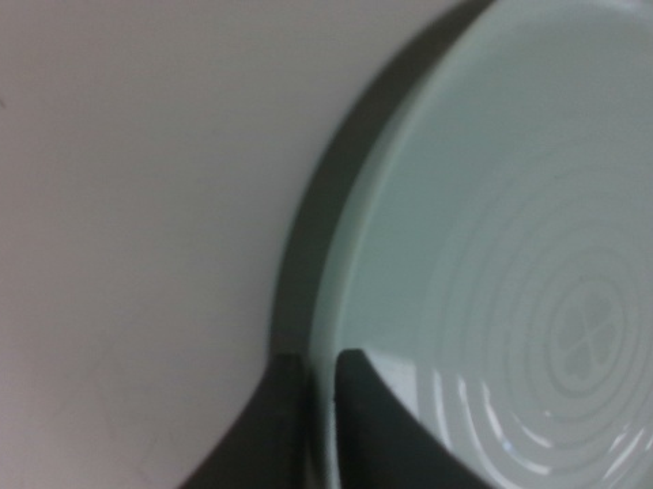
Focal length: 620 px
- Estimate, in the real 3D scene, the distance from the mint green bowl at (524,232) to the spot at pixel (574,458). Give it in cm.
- ~7.1 cm
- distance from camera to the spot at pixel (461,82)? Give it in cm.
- ~15.5 cm
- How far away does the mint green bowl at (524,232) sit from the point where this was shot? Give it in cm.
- ~16.7 cm
